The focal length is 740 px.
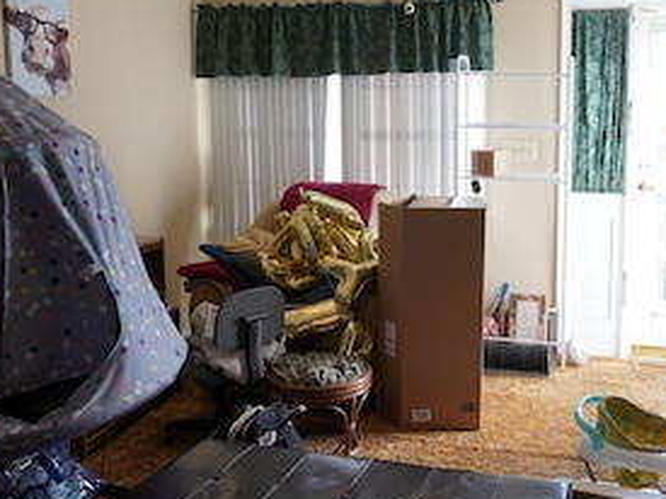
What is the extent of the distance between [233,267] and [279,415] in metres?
1.01

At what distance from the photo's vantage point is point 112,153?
163 inches

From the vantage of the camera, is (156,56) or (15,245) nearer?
(15,245)

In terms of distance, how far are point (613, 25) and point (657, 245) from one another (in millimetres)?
1341

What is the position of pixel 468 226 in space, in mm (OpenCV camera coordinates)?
(606, -103, 3208)

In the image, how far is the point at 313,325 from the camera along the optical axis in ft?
11.5

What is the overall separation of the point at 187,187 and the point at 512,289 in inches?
83.9

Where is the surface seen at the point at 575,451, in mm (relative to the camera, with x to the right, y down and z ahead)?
(1018, 844, 3021)

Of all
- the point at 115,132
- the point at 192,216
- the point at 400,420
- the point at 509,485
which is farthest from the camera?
the point at 192,216

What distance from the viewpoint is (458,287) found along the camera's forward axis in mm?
3265

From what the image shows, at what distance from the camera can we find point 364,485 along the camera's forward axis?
1.96m

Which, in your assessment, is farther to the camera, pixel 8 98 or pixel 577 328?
pixel 577 328

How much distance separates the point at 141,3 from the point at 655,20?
9.58 feet

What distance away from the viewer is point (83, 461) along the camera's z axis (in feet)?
10.5

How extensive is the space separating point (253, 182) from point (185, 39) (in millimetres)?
976

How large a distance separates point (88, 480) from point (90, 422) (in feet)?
3.45

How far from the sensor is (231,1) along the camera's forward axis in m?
4.77

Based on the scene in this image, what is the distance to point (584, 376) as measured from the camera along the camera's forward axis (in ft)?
12.7

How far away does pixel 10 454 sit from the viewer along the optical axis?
6.07ft

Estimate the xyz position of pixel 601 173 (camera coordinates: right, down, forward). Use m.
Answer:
(1.55, -0.44, 4.08)

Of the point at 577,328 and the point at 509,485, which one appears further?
the point at 577,328

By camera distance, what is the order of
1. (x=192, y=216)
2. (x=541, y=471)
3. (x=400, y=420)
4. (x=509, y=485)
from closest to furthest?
(x=509, y=485) → (x=541, y=471) → (x=400, y=420) → (x=192, y=216)

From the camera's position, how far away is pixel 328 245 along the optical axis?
3.82 meters
